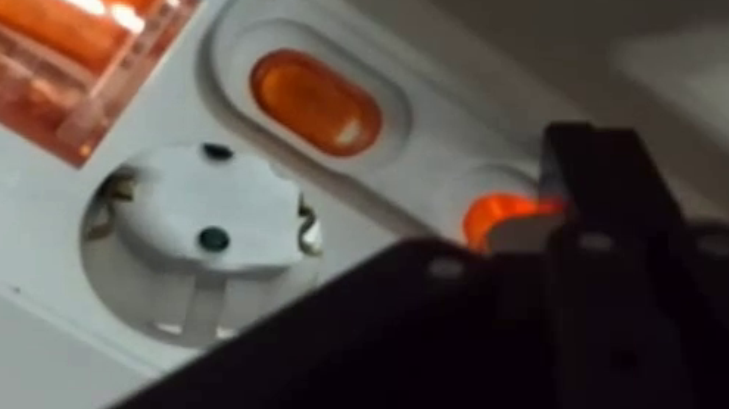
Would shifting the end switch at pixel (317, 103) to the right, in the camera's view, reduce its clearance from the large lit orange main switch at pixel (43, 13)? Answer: no
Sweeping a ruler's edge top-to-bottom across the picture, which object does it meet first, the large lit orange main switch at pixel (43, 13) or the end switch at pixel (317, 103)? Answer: the large lit orange main switch
